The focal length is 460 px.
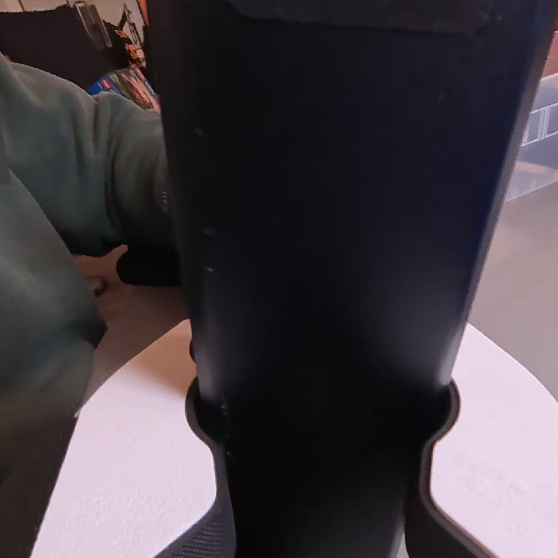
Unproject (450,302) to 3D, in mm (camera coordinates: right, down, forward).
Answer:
(29, 5, 75)

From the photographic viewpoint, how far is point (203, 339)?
0.081 meters

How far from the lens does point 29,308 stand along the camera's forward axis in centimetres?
31.2

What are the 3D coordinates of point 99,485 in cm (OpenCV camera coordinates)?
(-2.9, 3.5, 7.4)

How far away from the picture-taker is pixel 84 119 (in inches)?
17.25

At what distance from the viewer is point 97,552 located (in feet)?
0.206

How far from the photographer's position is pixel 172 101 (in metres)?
0.064

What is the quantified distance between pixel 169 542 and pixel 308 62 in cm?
6.7

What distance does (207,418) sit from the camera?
0.301 ft

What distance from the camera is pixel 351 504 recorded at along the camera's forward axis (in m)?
0.095

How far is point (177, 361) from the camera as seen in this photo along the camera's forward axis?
0.107 metres

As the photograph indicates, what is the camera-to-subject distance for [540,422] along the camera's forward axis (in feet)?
0.264

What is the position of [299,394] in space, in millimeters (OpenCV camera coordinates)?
(4, 23, 84)
